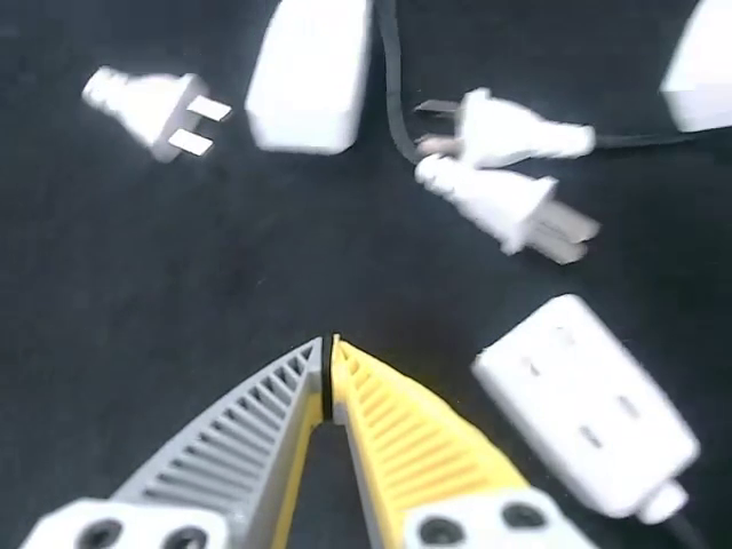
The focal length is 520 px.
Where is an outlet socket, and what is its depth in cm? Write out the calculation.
Position in the image: (311, 71)
Edge pixels: (254, 70), (366, 79)
Span in pixels = √((366 − 254)² + (79 − 70)²) = 112 px
Actual span ≈ 3.4 cm
Depth = focal length × actual span ÷ span in pixels = 520 × 3.4 ÷ 112 = 15.8 cm
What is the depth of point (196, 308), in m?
0.159
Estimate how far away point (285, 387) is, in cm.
10.8
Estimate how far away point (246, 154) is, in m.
0.171
